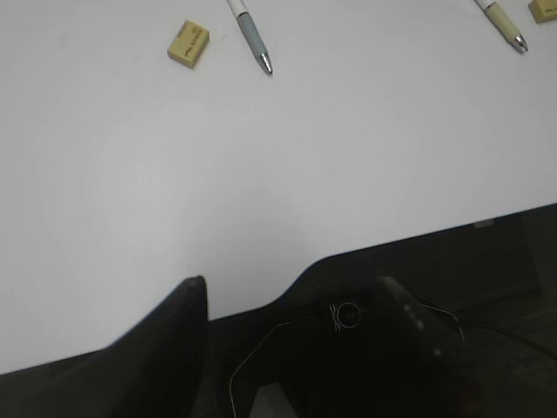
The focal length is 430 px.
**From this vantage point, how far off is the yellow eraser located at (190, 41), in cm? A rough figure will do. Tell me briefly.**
The yellow eraser located at (190, 41) has a depth from the camera of 34 cm.

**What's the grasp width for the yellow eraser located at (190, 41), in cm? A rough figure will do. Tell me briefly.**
The real-world width of the yellow eraser located at (190, 41) is close to 2 cm.

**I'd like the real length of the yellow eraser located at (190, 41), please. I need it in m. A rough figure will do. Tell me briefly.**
In real life, the yellow eraser located at (190, 41) is about 0.03 m long.

